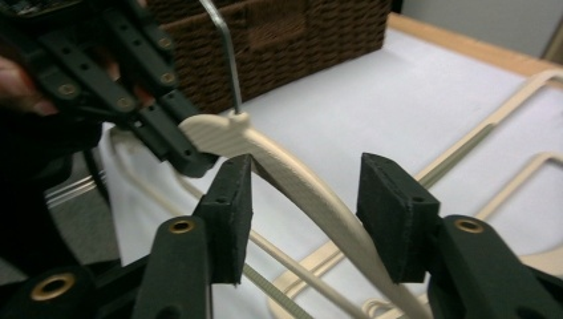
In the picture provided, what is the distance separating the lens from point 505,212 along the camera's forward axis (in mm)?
237

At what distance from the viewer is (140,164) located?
0.33 meters

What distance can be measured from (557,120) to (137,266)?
1.329 ft

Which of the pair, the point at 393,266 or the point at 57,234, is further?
the point at 57,234

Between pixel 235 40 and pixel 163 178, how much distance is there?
0.17 meters

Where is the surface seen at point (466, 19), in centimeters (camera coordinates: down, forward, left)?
(-64.8, 132.5, -86.0)

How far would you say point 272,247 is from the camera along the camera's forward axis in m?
0.24

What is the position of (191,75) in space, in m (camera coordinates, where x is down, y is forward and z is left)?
(-0.096, 0.328, 0.101)

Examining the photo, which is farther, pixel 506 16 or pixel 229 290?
pixel 506 16

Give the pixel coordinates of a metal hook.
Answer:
(226, 45)

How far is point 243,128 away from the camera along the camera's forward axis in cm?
11.9

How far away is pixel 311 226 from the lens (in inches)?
9.81

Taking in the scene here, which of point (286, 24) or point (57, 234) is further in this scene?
point (57, 234)

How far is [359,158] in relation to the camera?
29.8 centimetres

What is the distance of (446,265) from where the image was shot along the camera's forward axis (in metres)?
0.06

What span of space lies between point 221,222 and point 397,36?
20.20 inches

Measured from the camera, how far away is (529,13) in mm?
1138

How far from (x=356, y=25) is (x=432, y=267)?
40.0cm
